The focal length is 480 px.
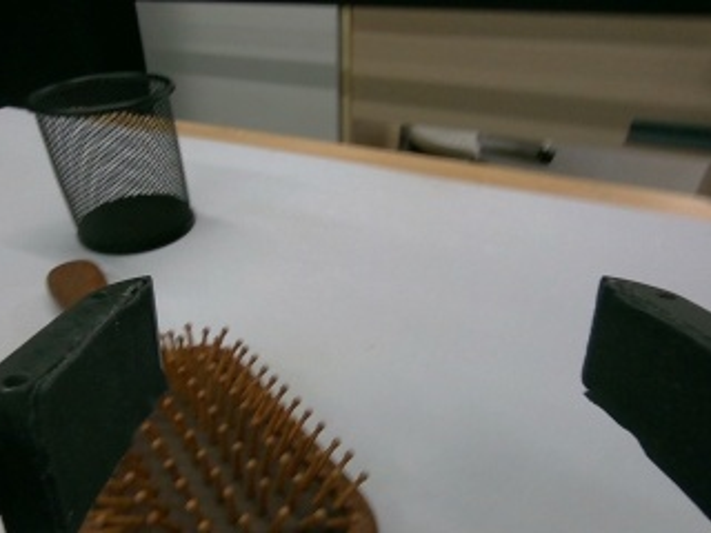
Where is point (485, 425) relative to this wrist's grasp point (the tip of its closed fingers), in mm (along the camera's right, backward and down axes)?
(54, -99, 60)

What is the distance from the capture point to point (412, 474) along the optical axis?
0.626ft

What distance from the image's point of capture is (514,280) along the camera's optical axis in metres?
0.30

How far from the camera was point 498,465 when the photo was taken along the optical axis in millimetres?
196

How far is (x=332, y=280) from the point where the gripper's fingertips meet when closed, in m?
0.19

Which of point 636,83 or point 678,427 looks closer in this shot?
point 678,427

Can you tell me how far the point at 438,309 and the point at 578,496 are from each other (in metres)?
0.12

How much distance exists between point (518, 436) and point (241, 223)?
0.24 meters

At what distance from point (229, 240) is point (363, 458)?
7.55 inches

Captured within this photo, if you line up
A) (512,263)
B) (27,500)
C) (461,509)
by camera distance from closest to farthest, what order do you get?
(27,500), (461,509), (512,263)

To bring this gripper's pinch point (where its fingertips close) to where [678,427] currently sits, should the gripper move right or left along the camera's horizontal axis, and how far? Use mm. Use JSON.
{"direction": "right", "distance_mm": 48}

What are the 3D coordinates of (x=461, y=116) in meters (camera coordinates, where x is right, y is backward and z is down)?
(0.307, -1.432, -0.439)

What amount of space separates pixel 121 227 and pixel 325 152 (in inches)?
10.64

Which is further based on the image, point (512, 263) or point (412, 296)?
point (512, 263)

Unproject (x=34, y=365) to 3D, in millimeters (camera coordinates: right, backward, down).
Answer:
(-42, -60, 13)

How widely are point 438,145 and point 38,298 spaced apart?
1.83 m

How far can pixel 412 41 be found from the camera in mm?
1362

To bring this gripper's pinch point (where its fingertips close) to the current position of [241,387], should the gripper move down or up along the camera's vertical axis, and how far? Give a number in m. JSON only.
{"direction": "down", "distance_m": 0.040}

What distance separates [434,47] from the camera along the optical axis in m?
1.35

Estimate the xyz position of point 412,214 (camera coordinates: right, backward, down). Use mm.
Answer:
(43, -374, -40)

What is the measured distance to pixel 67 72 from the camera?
124.9cm

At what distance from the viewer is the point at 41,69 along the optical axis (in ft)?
3.80

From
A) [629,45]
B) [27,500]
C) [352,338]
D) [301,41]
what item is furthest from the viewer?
[301,41]

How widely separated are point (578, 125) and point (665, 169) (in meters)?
0.92

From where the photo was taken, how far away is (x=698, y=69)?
115.1 cm

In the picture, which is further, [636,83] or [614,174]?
[614,174]

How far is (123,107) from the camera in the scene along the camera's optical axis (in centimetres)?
26.8
